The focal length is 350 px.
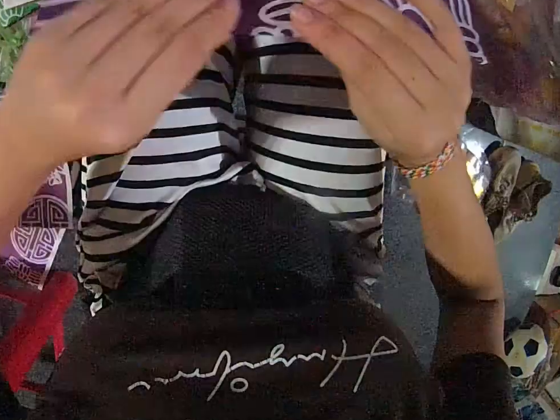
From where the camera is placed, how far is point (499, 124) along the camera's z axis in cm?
79.3

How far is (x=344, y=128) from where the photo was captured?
0.870ft

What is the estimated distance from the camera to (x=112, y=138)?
5.02 inches

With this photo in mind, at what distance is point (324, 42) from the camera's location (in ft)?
0.52

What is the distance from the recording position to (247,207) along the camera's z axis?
33.2 cm

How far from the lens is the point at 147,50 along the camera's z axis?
0.13 meters

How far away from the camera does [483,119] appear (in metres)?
0.80
